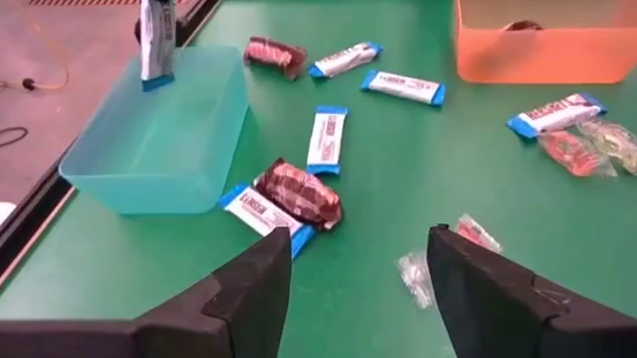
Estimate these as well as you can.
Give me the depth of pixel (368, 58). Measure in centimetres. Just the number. 45.8
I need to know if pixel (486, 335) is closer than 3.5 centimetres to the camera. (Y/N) N
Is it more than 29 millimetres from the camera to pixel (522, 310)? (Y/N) Y
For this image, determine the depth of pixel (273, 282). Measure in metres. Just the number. 0.084
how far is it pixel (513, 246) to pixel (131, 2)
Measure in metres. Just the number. 3.201
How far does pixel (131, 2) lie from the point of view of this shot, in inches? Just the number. 108.4
